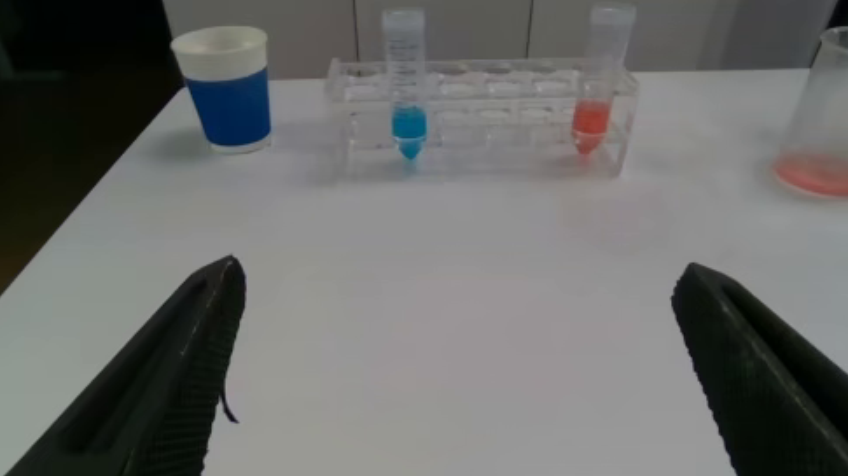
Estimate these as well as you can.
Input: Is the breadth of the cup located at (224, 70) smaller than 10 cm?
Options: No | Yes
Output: Yes
